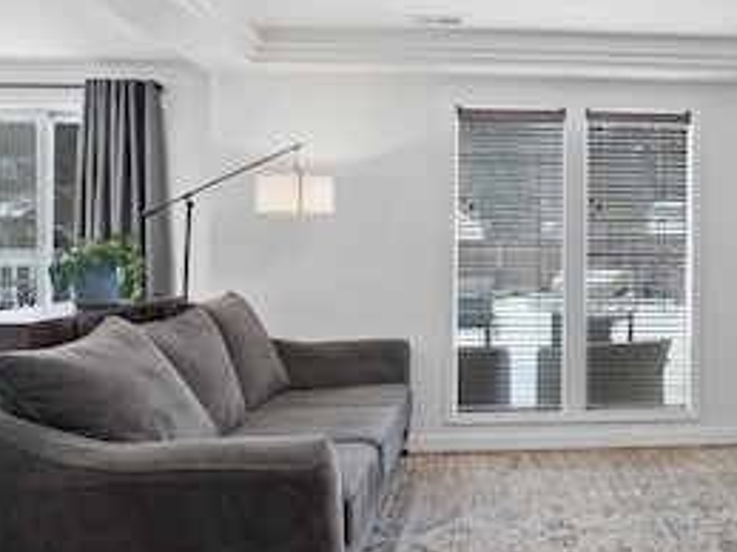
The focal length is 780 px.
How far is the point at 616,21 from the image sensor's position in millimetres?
3992

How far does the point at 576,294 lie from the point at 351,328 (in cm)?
139

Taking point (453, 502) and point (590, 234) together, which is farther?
point (590, 234)

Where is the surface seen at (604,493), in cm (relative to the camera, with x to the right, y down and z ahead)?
(119, 110, 377)

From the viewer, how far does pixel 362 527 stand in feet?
9.40

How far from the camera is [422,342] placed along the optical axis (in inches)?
190

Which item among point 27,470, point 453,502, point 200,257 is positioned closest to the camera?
point 27,470

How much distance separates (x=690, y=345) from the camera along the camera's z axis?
15.1ft

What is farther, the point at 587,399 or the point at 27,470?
the point at 587,399

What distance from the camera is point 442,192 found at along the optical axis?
15.7 feet

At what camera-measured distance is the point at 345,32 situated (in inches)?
180

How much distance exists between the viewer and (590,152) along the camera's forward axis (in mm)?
4698

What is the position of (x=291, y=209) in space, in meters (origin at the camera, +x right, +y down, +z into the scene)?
(-0.36, -0.36, 4.38)

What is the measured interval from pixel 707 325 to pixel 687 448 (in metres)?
0.77

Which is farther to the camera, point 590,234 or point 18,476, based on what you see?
point 590,234

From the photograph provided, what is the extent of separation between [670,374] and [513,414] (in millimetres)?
1025

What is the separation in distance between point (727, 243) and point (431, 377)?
203 cm

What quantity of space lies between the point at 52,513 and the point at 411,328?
2630mm

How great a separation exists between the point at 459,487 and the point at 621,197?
203 centimetres

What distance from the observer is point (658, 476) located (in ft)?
13.1

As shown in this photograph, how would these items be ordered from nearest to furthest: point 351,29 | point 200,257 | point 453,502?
1. point 453,502
2. point 351,29
3. point 200,257

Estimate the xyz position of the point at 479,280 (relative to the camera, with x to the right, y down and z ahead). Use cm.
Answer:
(71, 3, 481)

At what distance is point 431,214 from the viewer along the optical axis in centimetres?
480
